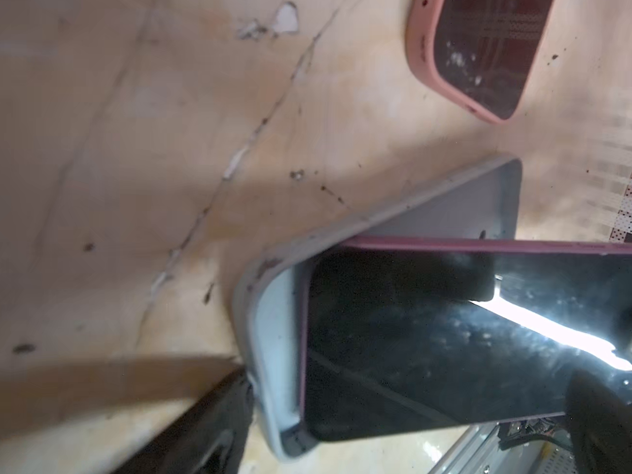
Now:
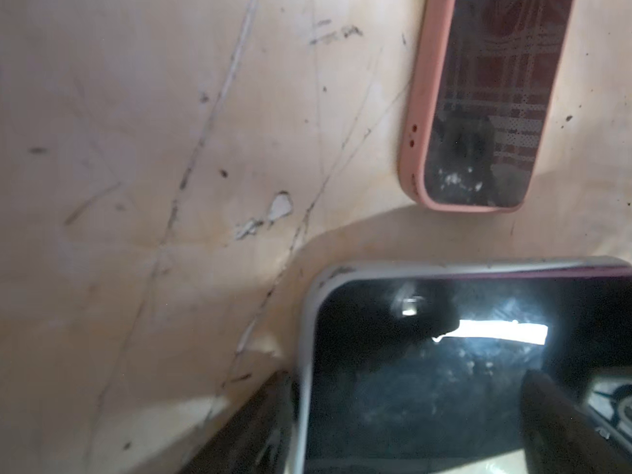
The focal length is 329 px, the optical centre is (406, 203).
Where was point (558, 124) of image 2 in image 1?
[545, 59]
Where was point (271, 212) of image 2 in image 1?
[276, 22]
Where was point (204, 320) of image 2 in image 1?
[192, 123]
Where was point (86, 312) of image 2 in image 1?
[52, 51]
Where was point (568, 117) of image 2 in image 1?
[554, 55]
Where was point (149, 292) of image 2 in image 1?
[131, 59]
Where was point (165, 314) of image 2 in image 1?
[148, 96]
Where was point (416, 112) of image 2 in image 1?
out of view
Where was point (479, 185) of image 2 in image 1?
[478, 80]
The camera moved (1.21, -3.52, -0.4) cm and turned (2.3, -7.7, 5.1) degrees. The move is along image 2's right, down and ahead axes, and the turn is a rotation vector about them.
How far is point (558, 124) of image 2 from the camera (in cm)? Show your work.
Match in image 1: (545, 59)
Lens distortion: small, but non-square pixels can throw off triangulation
Depth by eye ≈ 17.7 cm
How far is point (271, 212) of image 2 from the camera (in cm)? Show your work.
Match in image 1: (276, 22)
Lens distortion: small, but non-square pixels can throw off triangulation
Depth by eye ≈ 8.3 cm
